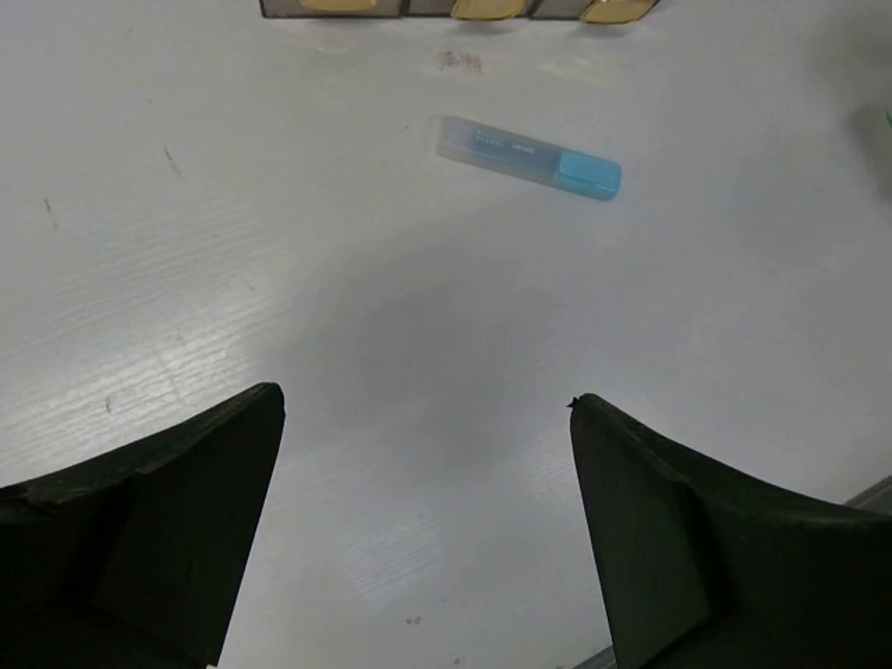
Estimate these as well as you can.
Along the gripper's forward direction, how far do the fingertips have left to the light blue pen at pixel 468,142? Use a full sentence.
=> Ignoring sideways offset, the light blue pen at pixel 468,142 is ahead of the fingertips along the tool axis by 20.8 cm.
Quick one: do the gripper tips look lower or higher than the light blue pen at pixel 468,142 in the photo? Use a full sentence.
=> The gripper tips are lower in the photo.
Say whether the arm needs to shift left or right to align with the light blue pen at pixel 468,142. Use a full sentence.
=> The light blue pen at pixel 468,142 lies to the gripper's right.
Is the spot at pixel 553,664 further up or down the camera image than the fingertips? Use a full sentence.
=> In the camera image, the spot at pixel 553,664 appears further down.
